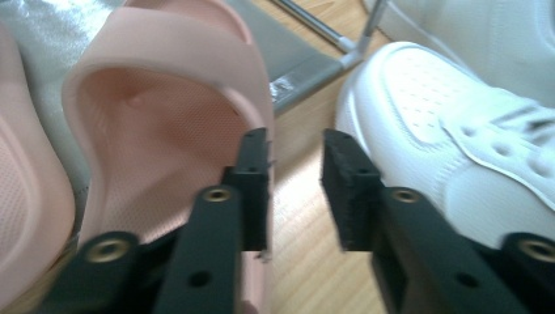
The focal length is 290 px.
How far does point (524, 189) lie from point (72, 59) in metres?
0.306

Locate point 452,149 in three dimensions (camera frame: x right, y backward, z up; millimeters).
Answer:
(88, -142, 4)

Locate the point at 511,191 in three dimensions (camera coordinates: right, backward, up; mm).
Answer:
(103, -124, -15)

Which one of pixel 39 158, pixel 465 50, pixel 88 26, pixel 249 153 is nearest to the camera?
pixel 249 153

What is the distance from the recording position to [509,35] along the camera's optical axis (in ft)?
0.616

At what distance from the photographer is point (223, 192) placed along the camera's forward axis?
76 millimetres

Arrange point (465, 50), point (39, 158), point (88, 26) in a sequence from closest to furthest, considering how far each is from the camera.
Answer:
point (39, 158) < point (465, 50) < point (88, 26)

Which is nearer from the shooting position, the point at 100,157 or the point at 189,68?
the point at 189,68

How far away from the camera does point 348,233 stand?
83 mm

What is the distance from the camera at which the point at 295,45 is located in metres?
0.265

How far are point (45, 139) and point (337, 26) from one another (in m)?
0.266

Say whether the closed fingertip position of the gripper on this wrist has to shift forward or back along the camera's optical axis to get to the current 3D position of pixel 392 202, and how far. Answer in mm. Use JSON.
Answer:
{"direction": "back", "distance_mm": 35}

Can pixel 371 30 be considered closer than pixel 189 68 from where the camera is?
No

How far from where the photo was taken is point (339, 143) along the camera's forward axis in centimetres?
10.1

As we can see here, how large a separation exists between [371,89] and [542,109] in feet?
0.279

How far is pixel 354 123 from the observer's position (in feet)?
0.608

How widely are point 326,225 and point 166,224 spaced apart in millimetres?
97

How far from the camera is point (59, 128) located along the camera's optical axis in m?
0.194

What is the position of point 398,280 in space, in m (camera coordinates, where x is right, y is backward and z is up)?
(0.029, -0.068, -0.030)

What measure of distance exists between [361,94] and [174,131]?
0.400 feet

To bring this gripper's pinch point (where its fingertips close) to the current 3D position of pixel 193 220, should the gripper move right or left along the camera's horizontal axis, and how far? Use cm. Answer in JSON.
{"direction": "left", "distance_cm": 2.4}

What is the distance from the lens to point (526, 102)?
0.482 ft

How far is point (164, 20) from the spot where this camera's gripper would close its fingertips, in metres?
0.071

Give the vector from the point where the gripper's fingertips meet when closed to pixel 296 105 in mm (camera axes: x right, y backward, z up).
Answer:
(11, -122, 37)

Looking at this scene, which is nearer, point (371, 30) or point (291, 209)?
point (291, 209)

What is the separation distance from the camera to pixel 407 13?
0.262 metres

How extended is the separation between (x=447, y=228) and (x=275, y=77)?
200 millimetres
